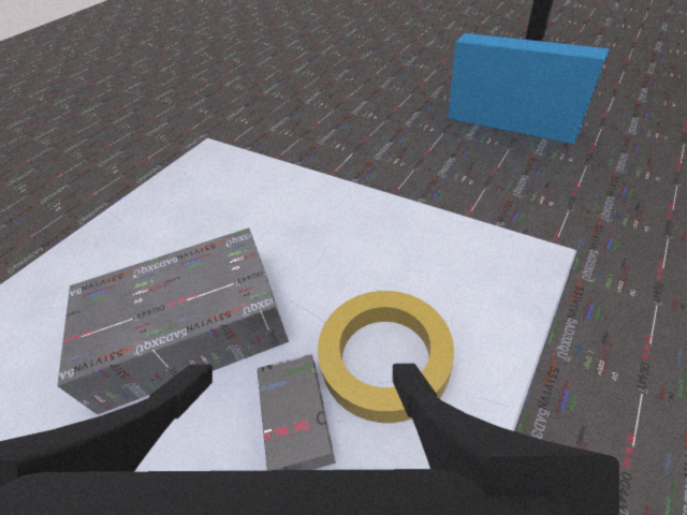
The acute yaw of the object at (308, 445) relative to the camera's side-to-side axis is 77 deg.
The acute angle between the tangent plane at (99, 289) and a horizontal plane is 0 deg.
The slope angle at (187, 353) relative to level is 90 deg.
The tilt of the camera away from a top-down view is 43 deg.
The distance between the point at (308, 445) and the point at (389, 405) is 7 cm.
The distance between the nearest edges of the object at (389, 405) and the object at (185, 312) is 3 cm.
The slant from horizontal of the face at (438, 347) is 0 deg.
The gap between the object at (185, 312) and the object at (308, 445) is 3 cm.
